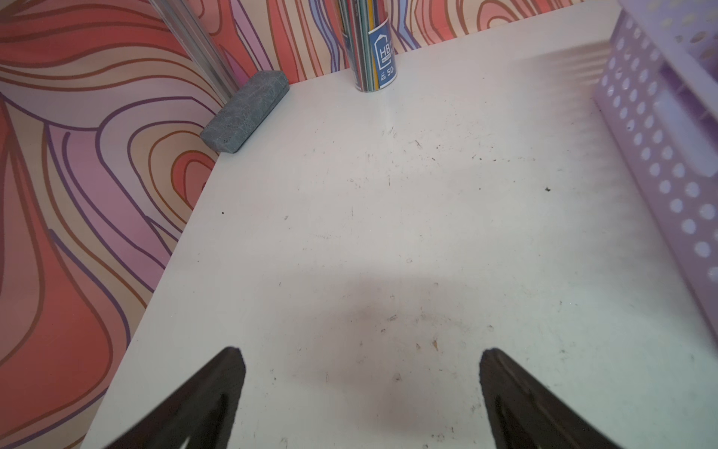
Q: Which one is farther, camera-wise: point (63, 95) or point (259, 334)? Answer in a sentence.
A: Measured from the camera, the farther of point (63, 95) and point (259, 334) is point (63, 95).
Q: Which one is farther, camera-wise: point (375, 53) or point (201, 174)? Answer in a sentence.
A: Measured from the camera, the farther of point (375, 53) and point (201, 174) is point (201, 174).
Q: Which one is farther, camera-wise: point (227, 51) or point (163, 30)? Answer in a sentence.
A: Measured from the camera, the farther of point (227, 51) and point (163, 30) is point (227, 51).
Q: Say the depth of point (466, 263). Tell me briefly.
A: The camera's distance to point (466, 263) comes out to 205 mm.
